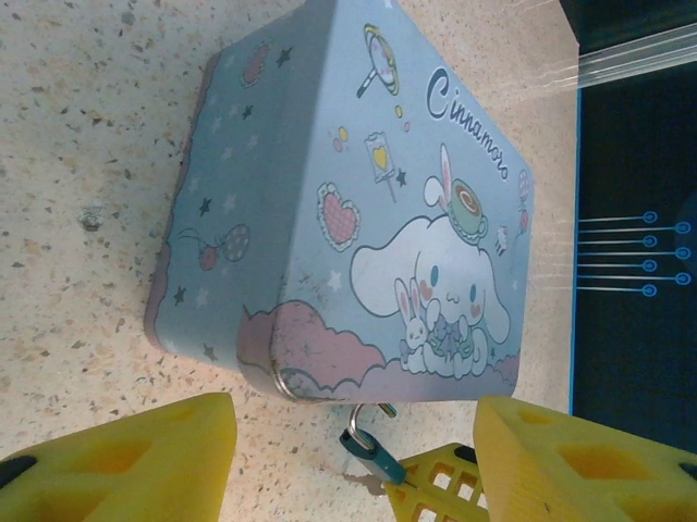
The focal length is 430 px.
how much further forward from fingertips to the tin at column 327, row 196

Around 4.2 cm to go.

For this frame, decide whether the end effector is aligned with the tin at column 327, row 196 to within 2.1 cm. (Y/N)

N

